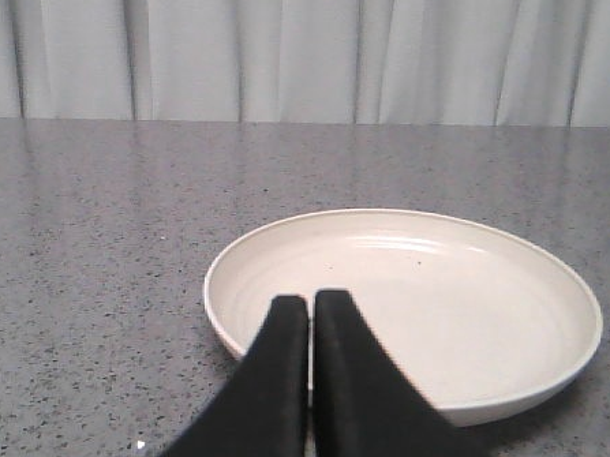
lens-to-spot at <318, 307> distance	11 cm
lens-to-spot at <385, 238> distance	43 cm
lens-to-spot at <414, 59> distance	72 cm
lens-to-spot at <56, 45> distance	72 cm
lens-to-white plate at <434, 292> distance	39 cm
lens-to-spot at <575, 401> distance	31 cm
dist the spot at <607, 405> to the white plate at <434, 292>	11 cm
